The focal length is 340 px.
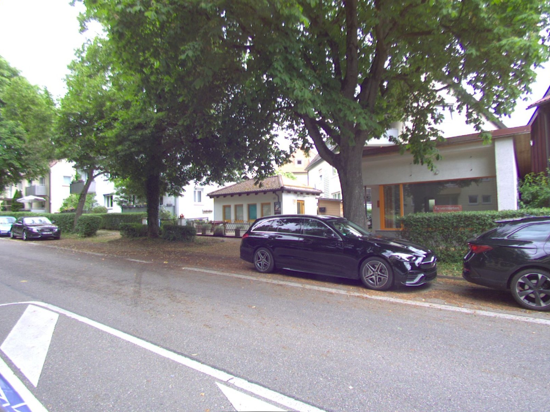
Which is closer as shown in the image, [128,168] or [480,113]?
[480,113]

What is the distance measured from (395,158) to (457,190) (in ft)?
18.1

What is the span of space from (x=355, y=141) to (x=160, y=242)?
10541 millimetres

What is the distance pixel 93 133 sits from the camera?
1341 centimetres

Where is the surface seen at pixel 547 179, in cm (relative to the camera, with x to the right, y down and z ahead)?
(1102, -106, 1430)

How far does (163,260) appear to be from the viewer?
10768mm

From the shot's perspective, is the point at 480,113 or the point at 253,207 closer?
the point at 480,113

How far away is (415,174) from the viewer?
1415 centimetres

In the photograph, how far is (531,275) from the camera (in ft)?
17.6

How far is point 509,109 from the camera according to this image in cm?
727

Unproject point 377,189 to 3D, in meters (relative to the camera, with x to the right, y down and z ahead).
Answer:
(4.91, -0.79, 16.70)

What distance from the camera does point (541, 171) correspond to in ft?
52.7

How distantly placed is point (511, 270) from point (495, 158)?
28.0ft

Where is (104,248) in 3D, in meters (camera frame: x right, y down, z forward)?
(-7.63, 1.84, 15.09)

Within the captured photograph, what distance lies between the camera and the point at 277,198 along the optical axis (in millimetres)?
21278

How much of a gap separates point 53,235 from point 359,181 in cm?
1844

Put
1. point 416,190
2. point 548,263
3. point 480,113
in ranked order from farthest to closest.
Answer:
point 416,190 > point 480,113 > point 548,263

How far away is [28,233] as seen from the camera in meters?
19.1

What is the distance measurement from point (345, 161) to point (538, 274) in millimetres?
5799

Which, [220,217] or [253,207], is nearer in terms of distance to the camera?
[253,207]

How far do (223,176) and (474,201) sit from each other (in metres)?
12.7

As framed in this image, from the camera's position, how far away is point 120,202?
2836 centimetres

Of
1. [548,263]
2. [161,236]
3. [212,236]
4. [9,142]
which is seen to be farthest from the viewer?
[9,142]
